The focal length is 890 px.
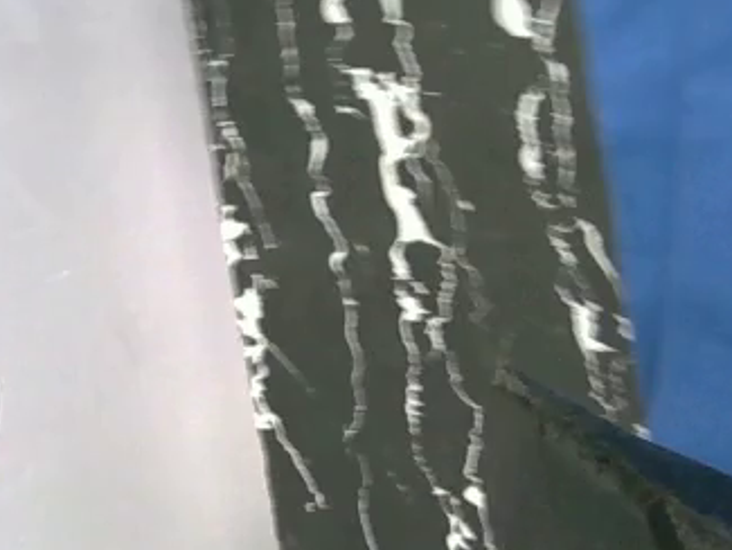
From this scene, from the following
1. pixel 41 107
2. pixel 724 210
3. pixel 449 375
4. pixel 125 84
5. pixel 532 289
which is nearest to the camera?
pixel 724 210

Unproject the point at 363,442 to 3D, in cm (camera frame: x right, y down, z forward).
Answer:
(-0.2, 6.5, 34.7)

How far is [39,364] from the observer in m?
0.347

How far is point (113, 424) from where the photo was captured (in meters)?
0.374

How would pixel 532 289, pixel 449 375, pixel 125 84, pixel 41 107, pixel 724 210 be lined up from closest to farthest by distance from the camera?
pixel 724 210 < pixel 532 289 < pixel 449 375 < pixel 41 107 < pixel 125 84

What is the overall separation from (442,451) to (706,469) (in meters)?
0.226

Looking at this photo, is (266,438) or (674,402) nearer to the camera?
(674,402)

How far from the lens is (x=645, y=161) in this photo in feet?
0.793

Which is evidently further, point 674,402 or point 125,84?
point 125,84

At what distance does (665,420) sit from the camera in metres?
0.249

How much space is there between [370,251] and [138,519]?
16.8 cm

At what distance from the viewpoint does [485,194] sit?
28.5cm

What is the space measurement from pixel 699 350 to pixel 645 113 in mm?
62

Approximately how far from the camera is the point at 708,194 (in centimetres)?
23.1

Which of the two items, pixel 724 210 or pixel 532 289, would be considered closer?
pixel 724 210

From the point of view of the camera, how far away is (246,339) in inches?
14.94

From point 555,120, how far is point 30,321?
215 mm

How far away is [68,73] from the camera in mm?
354

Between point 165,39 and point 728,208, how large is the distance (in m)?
0.239

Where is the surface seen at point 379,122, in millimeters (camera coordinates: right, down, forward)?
(4, -52, 306)

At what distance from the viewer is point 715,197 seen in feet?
0.757

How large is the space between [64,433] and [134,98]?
0.483 feet

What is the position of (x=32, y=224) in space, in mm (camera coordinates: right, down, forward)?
(-135, -20, 343)
